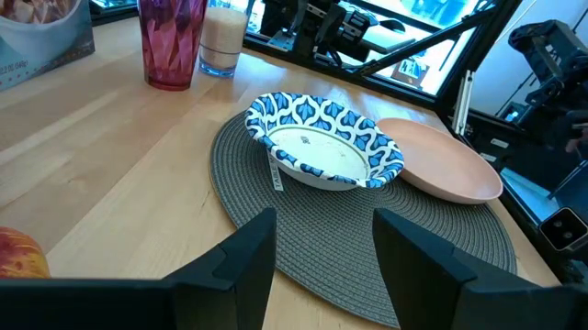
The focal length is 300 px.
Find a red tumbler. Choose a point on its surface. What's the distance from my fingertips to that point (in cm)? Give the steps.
Where the fingertips would meet: at (324, 219), depth ≈ 11.0 cm
Red tumbler: at (170, 17), depth ≈ 34.8 cm
Ahead = object depth − fingertip depth = 34.8 − 11.0 = 23.8 cm
Right of the fingertips ≈ -15.9 cm
Down from the fingertips ≈ -19.7 cm
Distance = √(ahead² + right² + down²) = √(23.8² + (-15.9)² + (-19.7)²) = 34.7 cm
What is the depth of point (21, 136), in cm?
26.2
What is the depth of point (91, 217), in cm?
21.8
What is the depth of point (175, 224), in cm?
23.6
